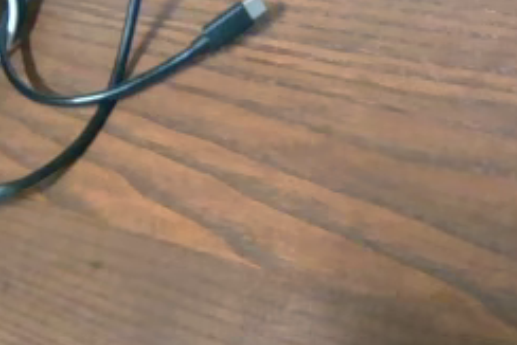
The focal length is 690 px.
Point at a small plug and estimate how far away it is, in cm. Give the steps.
Location: (246, 11)
Edges: (208, 42), (262, 0)
Size in the image = √((262 − 208)² + (42 − 0)²) = 68 px
True size ≈ 2.7 cm
Distance from the camera = focal length × true size / size in the image = 690 × 2.7 / 68 = 27.4 cm
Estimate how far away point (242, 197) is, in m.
0.243
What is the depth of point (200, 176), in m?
0.252
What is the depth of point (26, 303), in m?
0.253
